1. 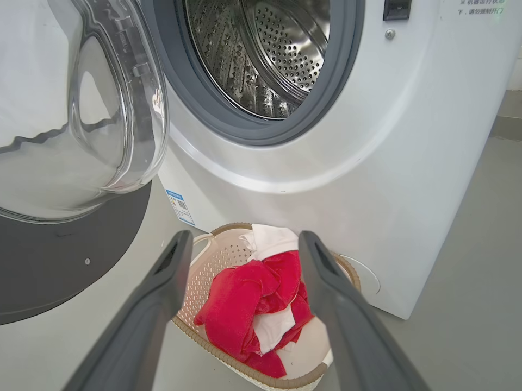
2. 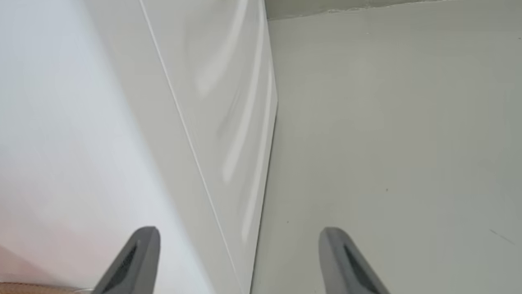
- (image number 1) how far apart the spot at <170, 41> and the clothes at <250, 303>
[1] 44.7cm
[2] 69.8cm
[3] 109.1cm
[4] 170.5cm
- 1
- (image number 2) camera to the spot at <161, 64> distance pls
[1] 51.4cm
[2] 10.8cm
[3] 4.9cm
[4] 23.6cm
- 4
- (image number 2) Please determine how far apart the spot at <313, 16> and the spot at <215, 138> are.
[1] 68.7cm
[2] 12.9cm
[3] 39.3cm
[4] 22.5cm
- 1
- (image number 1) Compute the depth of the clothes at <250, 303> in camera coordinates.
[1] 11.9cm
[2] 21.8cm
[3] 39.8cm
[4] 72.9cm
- 3
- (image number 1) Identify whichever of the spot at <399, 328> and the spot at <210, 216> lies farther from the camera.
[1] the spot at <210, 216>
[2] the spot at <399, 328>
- 1
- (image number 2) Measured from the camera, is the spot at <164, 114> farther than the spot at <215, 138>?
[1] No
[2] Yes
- 1
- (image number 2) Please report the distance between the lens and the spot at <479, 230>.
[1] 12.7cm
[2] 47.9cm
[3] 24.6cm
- 2
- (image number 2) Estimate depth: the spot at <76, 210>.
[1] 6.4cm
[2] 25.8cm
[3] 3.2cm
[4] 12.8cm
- 2
